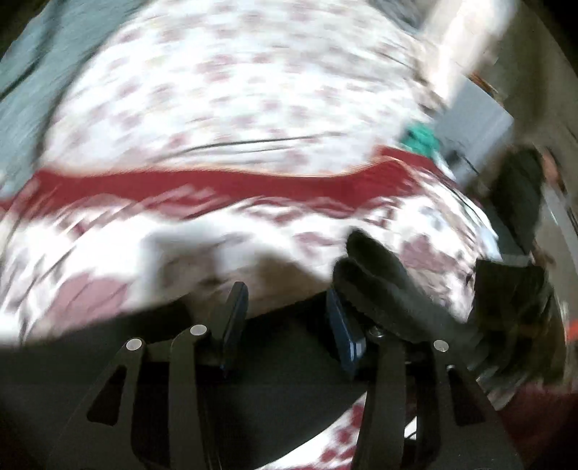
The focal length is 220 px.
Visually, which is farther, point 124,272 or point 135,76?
point 135,76

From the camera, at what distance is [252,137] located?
37.1 centimetres

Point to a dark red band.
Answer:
(216, 186)

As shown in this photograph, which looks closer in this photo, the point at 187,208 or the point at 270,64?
the point at 187,208

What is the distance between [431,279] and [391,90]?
52.5cm

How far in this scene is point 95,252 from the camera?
0.171m

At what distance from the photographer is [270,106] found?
36.7cm

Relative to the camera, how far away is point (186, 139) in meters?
0.316

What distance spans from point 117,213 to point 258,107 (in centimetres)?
29.3

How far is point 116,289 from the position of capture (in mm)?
161

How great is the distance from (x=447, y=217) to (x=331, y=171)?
1.008ft

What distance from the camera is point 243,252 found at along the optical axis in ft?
0.826

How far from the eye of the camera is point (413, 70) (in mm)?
461

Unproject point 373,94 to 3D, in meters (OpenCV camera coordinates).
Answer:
(0.240, -0.388, 0.486)

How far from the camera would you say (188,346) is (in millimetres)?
68

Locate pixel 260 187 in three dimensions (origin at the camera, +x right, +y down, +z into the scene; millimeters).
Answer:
(-44, -84, 377)

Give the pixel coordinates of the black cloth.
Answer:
(280, 360)

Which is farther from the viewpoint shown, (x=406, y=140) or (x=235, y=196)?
(x=406, y=140)

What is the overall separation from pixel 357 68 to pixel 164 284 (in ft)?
1.971
